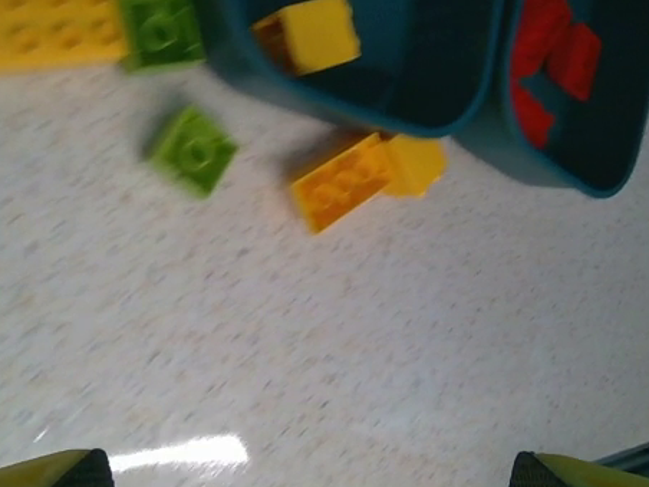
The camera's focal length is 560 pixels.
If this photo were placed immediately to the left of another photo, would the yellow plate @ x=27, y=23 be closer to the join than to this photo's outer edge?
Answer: No
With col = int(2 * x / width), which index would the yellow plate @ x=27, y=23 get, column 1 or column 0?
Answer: Column 0
